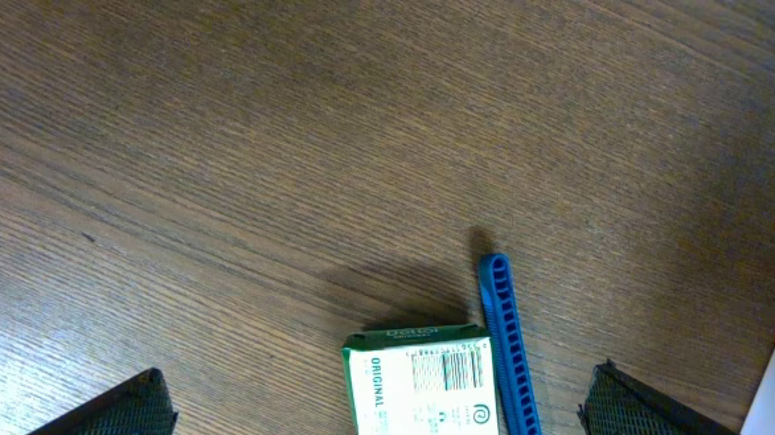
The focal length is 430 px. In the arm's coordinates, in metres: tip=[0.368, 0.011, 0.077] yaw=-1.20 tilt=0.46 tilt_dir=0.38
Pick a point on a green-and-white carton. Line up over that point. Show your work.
Green-and-white carton: at (421, 384)
Going straight down, the gripper lands at: (380, 323)
Error right in the picture ≈ 0.015 m
Error up in the picture ≈ -0.017 m
Picture right, in the arm's axes = (cos(yaw), sin(yaw)) = (cos(-1.20), sin(-1.20)) = (0.362, -0.932)
Picture up, in the arm's axes = (-sin(yaw), cos(yaw)) = (0.932, 0.362)
Move = error right × picture right + error up × picture up = 0.015 × (0.362, -0.932) + (-0.017) × (0.932, 0.362) = (-0.010, -0.020) m
New position = tip + move = (0.368, 0.011) + (-0.010, -0.020) = (0.358, -0.009) m
Length of the move = √((-0.010)² + (-0.020)²) = 0.022 m
Lined up to begin with (within 0.02 m)? 0.022 ≥ 0.02, so no
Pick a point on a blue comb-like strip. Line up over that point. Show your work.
Blue comb-like strip: at (493, 266)
Going straight down, the gripper lands at: (380, 323)
Error right in the picture ≈ 0.046 m
Error up in the picture ≈ 0.024 m
Picture right, in the arm's axes = (cos(yaw), sin(yaw)) = (cos(-1.20), sin(-1.20)) = (0.362, -0.932)
Picture up, in the arm's axes = (-sin(yaw), cos(yaw)) = (0.932, 0.362)
Move = error right × picture right + error up × picture up = 0.046 × (0.362, -0.932) + 0.024 × (0.932, 0.362) = (0.039, -0.034) m
New position = tip + move = (0.368, 0.011) + (0.039, -0.034) = (0.407, -0.023) m
Length of the move = √(0.039² + (-0.034)²) = 0.052 m
Lined up to begin with (within 0.02 m)? 0.052 ≥ 0.02, so no
